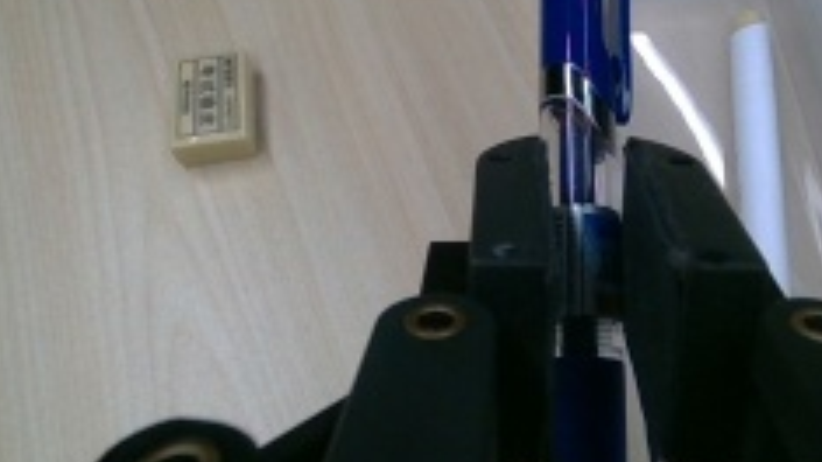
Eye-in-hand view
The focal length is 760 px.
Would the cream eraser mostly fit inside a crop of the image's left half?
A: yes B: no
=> A
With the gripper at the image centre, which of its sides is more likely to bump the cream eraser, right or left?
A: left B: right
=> A
